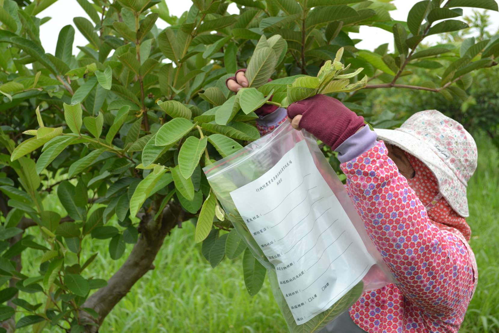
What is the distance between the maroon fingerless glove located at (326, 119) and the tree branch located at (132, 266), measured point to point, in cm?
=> ~73.4 cm
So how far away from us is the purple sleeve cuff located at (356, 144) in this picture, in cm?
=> ~105.7 cm
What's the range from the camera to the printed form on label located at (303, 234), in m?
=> ~1.071 m
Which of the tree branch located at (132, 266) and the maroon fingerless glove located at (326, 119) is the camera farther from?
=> The tree branch
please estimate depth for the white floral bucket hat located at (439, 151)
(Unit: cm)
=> ~128.8 cm
